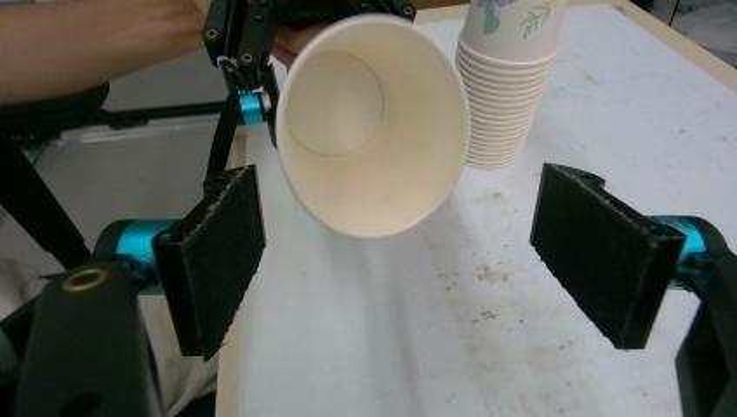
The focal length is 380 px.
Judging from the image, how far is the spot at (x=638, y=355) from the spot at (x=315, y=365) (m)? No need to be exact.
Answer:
0.20 m
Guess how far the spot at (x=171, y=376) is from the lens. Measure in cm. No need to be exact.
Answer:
38 cm
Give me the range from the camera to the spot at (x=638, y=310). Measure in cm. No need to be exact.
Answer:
7 cm
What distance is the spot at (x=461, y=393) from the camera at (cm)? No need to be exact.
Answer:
22 cm
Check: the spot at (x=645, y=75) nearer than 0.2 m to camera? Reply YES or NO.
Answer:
NO
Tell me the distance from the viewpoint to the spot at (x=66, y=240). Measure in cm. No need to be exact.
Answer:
55 cm
